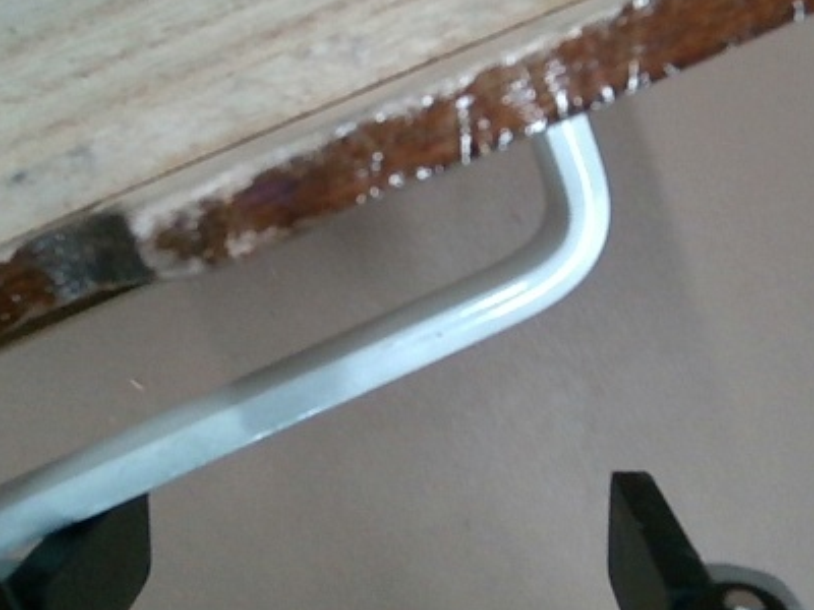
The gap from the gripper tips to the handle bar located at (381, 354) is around 4.8 centimetres.
